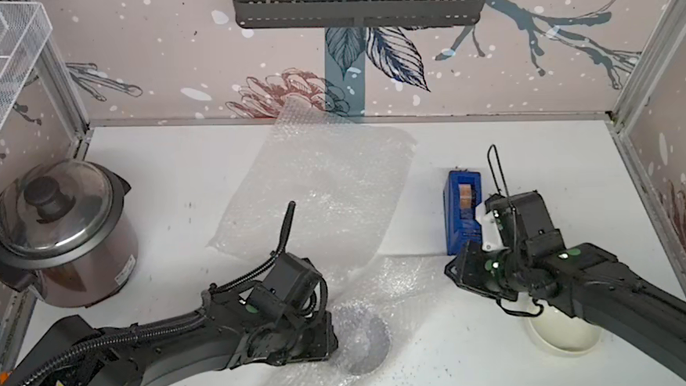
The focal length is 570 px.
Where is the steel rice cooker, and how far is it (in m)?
(61, 231), 0.856 m
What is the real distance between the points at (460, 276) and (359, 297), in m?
0.172
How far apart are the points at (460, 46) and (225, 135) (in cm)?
52.9
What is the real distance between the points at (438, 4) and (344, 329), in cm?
55.2
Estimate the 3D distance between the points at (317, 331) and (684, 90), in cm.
83.6
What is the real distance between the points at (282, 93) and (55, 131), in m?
0.495
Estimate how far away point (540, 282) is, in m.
0.645
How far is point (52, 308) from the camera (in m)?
0.943
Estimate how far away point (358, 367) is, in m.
0.827
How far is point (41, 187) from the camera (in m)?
0.852
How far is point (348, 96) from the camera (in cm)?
124.6
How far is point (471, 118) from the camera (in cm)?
128.8
